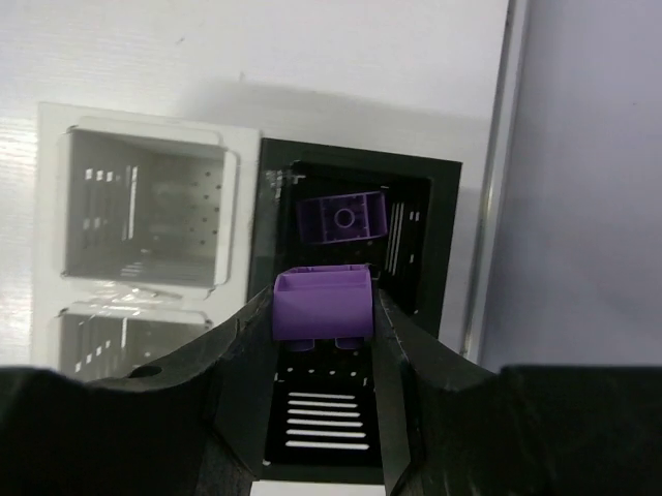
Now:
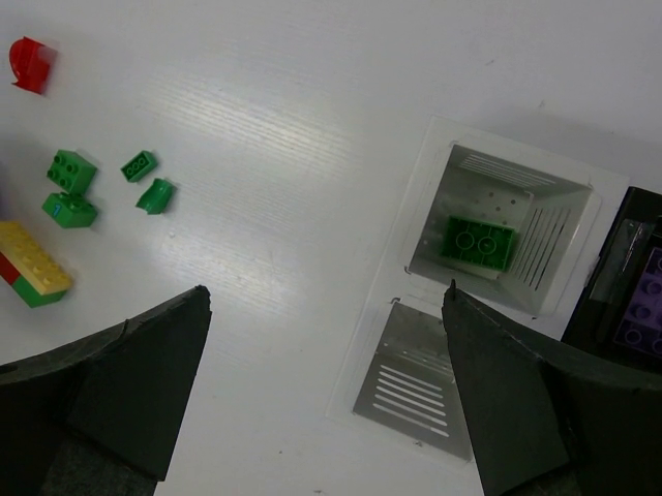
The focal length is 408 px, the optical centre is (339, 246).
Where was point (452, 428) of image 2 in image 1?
hidden
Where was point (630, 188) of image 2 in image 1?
[263, 140]
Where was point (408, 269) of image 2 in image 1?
[65, 274]
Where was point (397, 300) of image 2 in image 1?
[65, 311]
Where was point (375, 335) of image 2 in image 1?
[54, 355]
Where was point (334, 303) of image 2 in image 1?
hidden
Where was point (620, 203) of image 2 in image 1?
[257, 155]
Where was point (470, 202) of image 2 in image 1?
[189, 186]
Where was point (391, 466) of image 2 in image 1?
hidden
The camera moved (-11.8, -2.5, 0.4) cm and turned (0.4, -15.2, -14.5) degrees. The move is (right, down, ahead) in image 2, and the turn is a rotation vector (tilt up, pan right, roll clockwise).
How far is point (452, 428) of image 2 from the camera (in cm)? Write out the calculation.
Match in image 1: hidden, so can't triangulate
Depth ~ 25.5 cm
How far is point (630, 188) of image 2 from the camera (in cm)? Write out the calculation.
Match in image 1: (263, 140)
Lens distortion: small
Corrected for the turn = (263, 140) rotated by (-0.4, 15.2, 14.5) degrees = (399, 142)
Disparity in x = 399 - 630 = -231 px
Pixels from centre = 399 - 339 = 60 px
Depth = (focal length * move right - pixels from centre * move ahead) / disparity = (408 * (-11.8) - 60 * 0.4) / (-231) = (-4814.4 - 24) / (-231) = -4838.4 / (-231) = 20.9 cm
